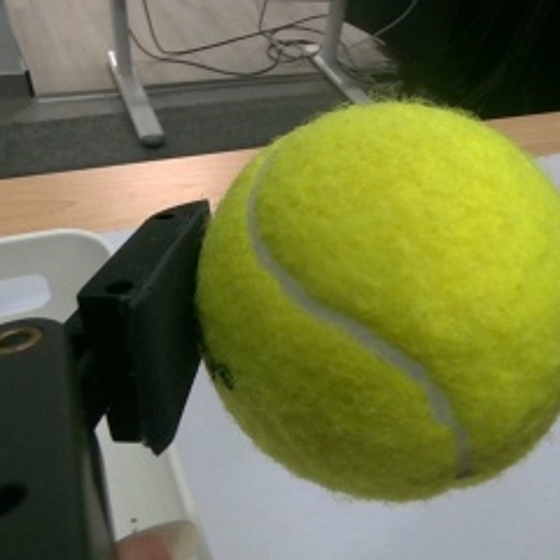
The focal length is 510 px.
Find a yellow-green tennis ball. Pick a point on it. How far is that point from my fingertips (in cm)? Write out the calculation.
Where the fingertips would meet: pixel (372, 258), depth ≈ 10.8 cm
Yellow-green tennis ball: pixel (395, 297), depth ≈ 5.5 cm
Forward = object depth − fingertip depth = 5.5 − 10.8 = -5.3 cm
Right of the fingertips ≈ 0.0 cm
Down from the fingertips ≈ 0.7 cm
Straight-line distance = √(forward² + right² + down²) = √((-5.3)² + 0.0² + 0.7²) = 5.3 cm
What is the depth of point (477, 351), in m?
0.056
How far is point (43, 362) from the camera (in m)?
0.065
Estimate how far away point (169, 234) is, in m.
0.087
